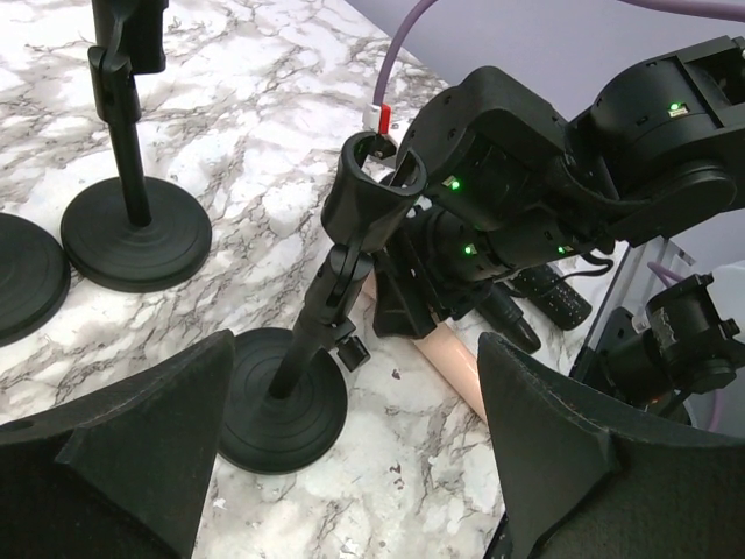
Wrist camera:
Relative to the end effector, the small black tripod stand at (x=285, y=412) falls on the left.
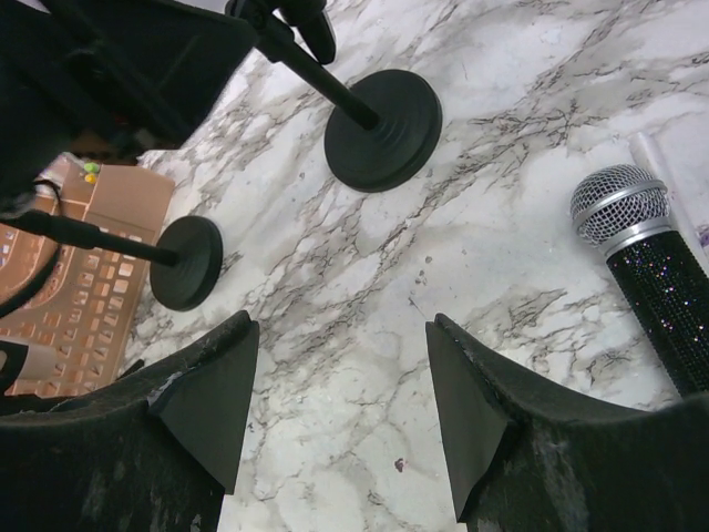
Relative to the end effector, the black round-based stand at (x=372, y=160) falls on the right.
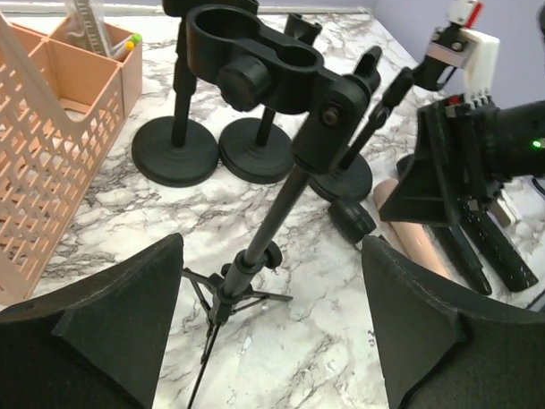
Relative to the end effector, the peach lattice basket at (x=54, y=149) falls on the left.
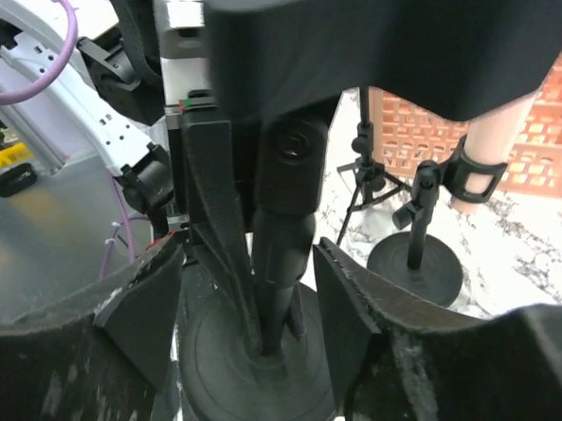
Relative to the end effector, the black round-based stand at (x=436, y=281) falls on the right.
